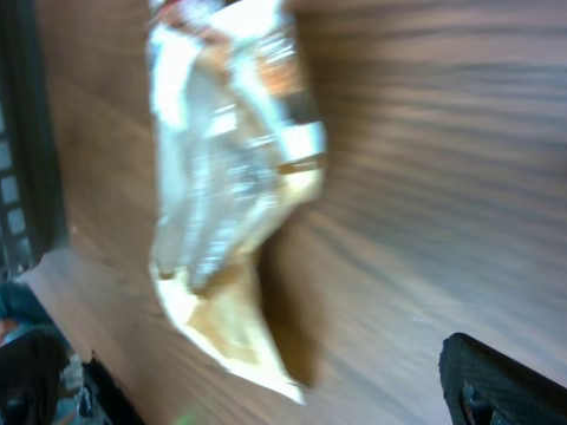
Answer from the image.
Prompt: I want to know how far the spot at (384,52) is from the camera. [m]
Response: approx. 0.148 m

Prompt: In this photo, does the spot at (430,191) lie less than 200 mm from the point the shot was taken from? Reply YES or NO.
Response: YES

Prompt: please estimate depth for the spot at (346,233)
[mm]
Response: approx. 182 mm

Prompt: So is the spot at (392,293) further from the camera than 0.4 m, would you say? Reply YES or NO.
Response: NO

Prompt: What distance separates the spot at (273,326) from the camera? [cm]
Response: approx. 23.3 cm

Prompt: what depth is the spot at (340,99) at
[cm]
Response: approx. 16.5 cm

